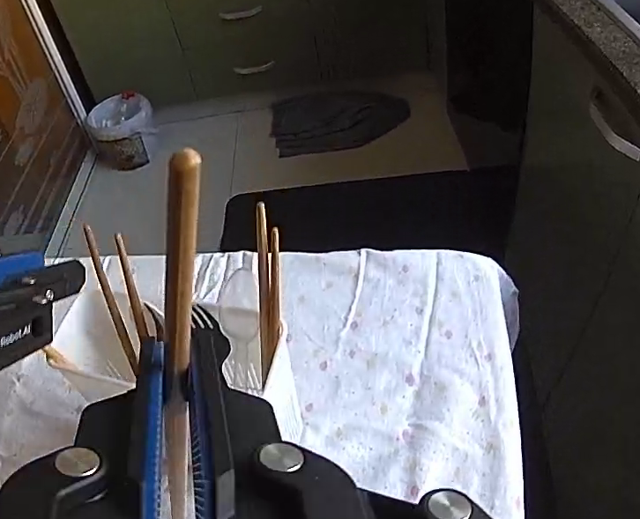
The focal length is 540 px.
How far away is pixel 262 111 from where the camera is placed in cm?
202.5

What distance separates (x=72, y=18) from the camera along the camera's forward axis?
162.9 cm

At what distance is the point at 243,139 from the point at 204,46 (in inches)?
14.49

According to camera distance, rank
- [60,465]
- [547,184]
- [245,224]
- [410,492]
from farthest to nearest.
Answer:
[245,224], [547,184], [410,492], [60,465]

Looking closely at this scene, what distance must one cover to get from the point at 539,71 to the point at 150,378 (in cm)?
95.4

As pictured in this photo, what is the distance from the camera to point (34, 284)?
21.5cm

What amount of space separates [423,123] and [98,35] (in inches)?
47.07

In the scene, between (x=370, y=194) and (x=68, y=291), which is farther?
(x=370, y=194)

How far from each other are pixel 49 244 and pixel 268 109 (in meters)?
0.959

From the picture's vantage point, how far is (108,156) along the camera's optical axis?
1.861 metres

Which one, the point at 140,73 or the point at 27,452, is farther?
the point at 140,73

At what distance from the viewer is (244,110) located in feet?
6.664

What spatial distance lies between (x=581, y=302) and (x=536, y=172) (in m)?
0.291

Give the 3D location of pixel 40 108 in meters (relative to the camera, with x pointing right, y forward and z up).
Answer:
(-0.900, 1.562, 0.499)

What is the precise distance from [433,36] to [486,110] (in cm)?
57.7

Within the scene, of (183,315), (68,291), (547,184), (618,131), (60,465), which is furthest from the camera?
(547,184)

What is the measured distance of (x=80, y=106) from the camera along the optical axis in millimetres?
1834

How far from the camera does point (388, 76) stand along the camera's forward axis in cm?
195.4

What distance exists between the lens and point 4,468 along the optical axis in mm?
409

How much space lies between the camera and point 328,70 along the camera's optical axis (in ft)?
6.279

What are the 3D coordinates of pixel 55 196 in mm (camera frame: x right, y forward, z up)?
(-870, 1639, 209)

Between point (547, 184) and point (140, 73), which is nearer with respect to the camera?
point (547, 184)

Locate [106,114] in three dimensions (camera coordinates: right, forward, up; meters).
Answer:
(-0.767, 1.827, 0.533)
